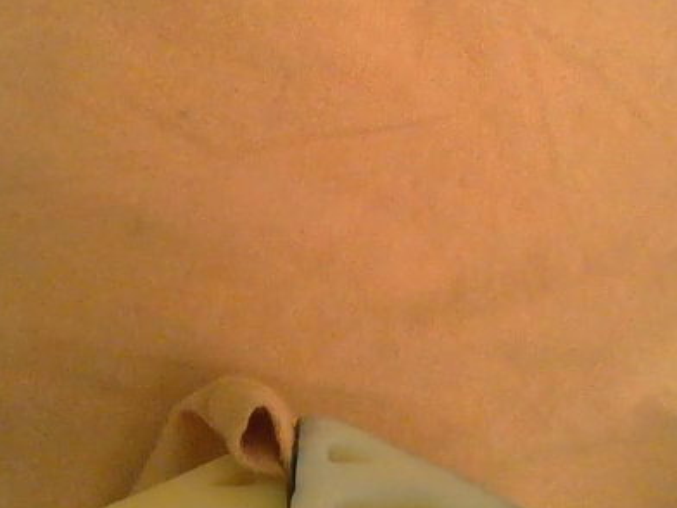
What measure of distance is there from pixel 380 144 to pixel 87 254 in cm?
5.3

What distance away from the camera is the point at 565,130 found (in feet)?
0.447

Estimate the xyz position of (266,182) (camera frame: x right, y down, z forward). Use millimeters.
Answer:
(-12, -12, 113)

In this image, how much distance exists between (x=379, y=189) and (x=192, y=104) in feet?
0.119

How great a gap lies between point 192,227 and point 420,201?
0.042 metres

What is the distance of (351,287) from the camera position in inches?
4.80

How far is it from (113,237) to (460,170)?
2.51 inches

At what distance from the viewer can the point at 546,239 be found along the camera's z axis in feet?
0.451

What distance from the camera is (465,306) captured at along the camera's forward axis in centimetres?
13.2

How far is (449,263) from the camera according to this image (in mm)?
129

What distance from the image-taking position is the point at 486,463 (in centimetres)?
13.8

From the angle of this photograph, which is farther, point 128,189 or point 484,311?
point 484,311

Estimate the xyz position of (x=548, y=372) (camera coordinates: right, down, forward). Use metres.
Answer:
(0.042, 0.023, 0.142)

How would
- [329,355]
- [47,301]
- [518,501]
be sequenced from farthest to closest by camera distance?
[518,501]
[329,355]
[47,301]

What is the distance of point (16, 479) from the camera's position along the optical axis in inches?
4.05

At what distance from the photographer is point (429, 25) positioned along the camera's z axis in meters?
0.122

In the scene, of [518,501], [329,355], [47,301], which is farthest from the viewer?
[518,501]

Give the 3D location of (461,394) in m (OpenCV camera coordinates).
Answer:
(0.023, 0.027, 0.134)

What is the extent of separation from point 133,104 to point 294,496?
0.206 feet

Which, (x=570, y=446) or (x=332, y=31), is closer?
(x=332, y=31)

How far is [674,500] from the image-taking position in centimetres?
16.0

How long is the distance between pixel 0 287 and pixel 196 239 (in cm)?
3.1

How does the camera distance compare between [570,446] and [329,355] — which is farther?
[570,446]
